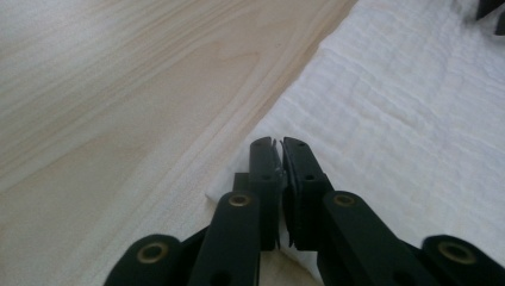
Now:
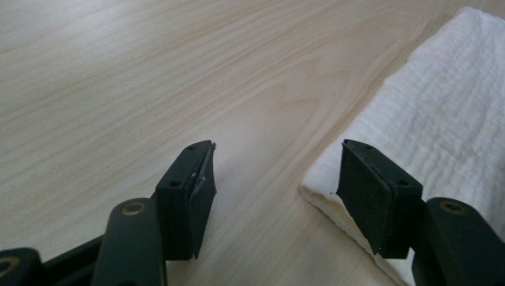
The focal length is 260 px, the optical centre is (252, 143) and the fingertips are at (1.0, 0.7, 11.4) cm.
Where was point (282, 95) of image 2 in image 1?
[217, 53]
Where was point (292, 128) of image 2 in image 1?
[228, 85]
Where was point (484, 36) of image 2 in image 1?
out of view
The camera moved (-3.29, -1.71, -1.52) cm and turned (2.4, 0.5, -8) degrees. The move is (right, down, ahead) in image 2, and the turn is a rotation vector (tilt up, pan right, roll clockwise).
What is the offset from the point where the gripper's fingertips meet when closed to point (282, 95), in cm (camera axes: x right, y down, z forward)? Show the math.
Same point in image 1: (217, 53)
Lens distortion: small
Without the rotation = (217, 53) rotated by (-2.4, -0.5, 8) degrees = (227, 61)
Shift in x = 227 − 282 = -55 px
Pixels from centre = 227 − 252 = -25 px
Depth = (focal length × move right − pixels from centre × move ahead) / shift = (260 × (-3.29) − (-25) × (-1.52)) / (-55) = (-855.4 − 38) / (-55) = -893.4 / (-55) = 16.2 cm
Right of the camera = (x − centre x) × depth / focal length = (282 − 252) × 16.2 / 260 = 1.9 cm
Down from the camera = (y − centre y) × depth / focal length = (95 − 143) × 16.2 / 260 = -3.0 cm
From the fingertips = (right, down, depth) − fingertips = (1.9, -3.0, 16.2) − (1.0, 0.7, 11.4) = (0.9, -3.7, 4.8) cm
Between the fingers? no
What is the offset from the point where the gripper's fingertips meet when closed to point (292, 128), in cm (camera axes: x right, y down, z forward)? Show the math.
Same point in image 1: (228, 85)
Lens distortion: small
Without the rotation = (228, 85) rotated by (-2.4, -0.5, 8) degrees = (233, 93)
Shift in x = 233 − 292 = -59 px
Pixels from centre = 233 − 252 = -19 px
Depth = (focal length × move right − pixels from centre × move ahead) / shift = (260 × (-3.29) − (-19) × (-1.52)) / (-59) = (-855.4 − 28.88) / (-59) = -884.28 / (-59) = 15.0 cm
Right of the camera = (x − centre x) × depth / focal length = (292 − 252) × 15.0 / 260 = 2.3 cm
Down from the camera = (y − centre y) × depth / focal length = (128 − 143) × 15.0 / 260 = -0.9 cm
From the fingertips = (right, down, depth) − fingertips = (2.3, -0.9, 15.0) − (1.0, 0.7, 11.4) = (1.3, -1.6, 3.6) cm
Between the fingers? no
